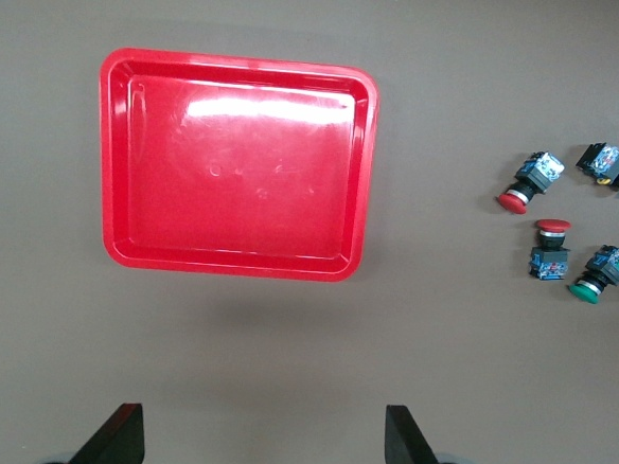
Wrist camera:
[request] The red tray @ (237, 162) is the target. How far do I shift sideways and vertically to align in centimetres? Answer in JSON. Positive means left and up.
[reply] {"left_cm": 5.9, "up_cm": 15.4}
[request] Along the approach direction, how far is the red tray @ (237, 162) past the fingertips in centimetres? Answer in JSON.
[reply] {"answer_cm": 38.0}
